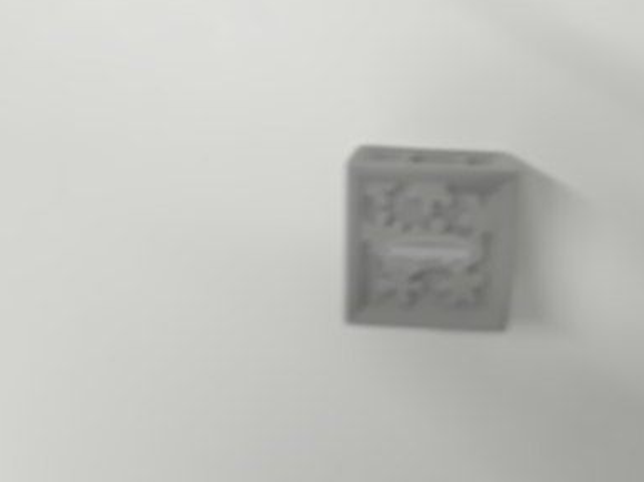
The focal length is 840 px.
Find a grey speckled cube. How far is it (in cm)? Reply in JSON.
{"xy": [431, 212], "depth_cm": 26.7}
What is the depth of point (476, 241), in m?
0.270
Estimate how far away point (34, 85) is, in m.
0.302
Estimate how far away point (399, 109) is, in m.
0.304
